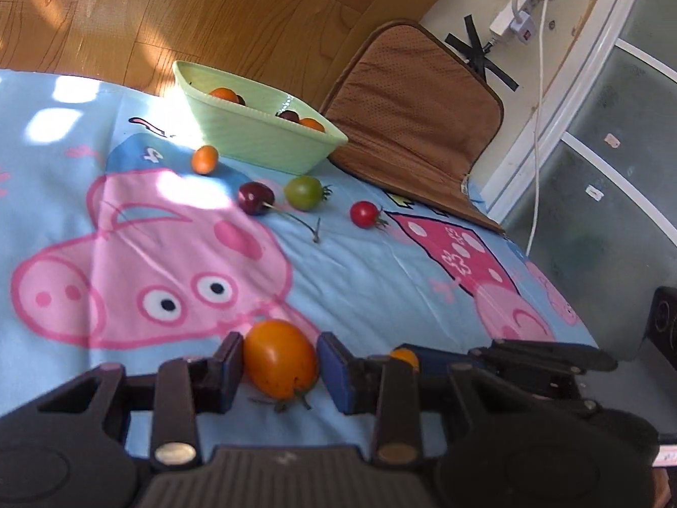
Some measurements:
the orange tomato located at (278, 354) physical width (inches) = 1.1
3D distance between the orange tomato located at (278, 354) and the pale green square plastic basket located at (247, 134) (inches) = 9.0
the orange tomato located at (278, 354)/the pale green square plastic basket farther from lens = pale green square plastic basket
